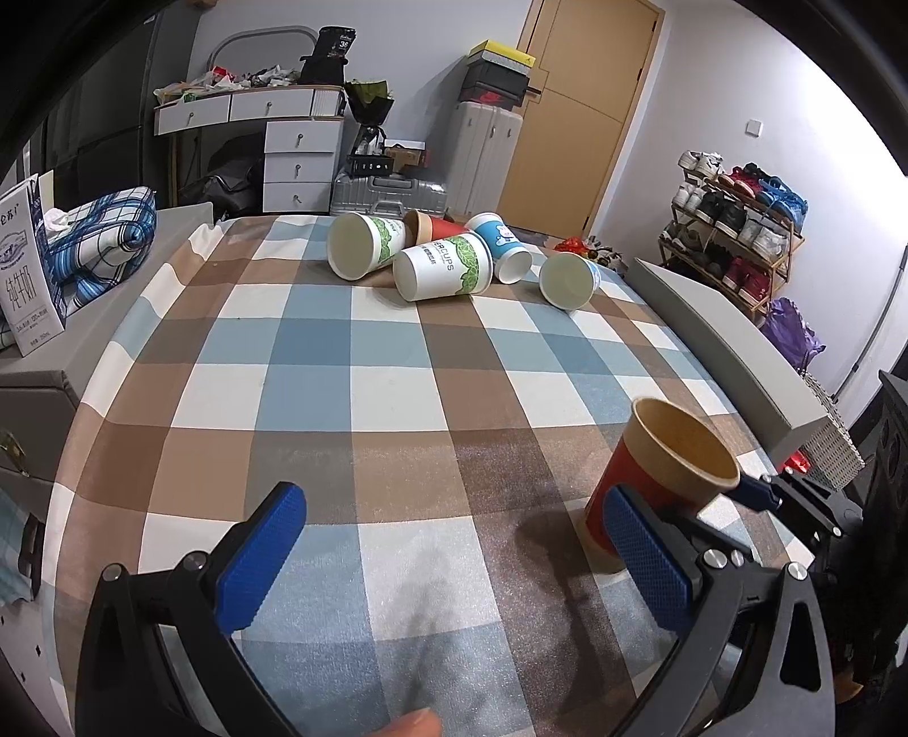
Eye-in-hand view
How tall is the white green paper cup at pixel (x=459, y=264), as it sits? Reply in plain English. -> The white green paper cup at pixel (x=459, y=264) rises 6.1 cm from the table.
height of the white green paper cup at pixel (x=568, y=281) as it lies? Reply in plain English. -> As it sits, the white green paper cup at pixel (x=568, y=281) is 6.4 cm tall.
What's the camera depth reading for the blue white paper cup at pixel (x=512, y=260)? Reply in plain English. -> The depth of the blue white paper cup at pixel (x=512, y=260) is 40.2 cm.
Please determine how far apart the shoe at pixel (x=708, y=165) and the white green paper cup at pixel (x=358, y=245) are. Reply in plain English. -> From the shoe at pixel (x=708, y=165) to the white green paper cup at pixel (x=358, y=245) it is 167.9 cm.
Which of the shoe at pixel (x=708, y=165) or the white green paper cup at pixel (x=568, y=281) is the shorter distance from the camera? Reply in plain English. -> Between the shoe at pixel (x=708, y=165) and the white green paper cup at pixel (x=568, y=281), the one that comes first in depth is the white green paper cup.
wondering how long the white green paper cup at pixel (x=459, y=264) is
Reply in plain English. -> The physical length of the white green paper cup at pixel (x=459, y=264) comes to roughly 9.8 cm.
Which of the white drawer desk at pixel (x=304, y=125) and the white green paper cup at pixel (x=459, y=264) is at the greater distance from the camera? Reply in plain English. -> As for the white drawer desk at pixel (x=304, y=125) and the white green paper cup at pixel (x=459, y=264), the farther away is the white drawer desk.
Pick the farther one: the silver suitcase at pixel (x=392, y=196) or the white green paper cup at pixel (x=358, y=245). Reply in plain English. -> Between the silver suitcase at pixel (x=392, y=196) and the white green paper cup at pixel (x=358, y=245), the greater distance from the camera belongs to the silver suitcase.
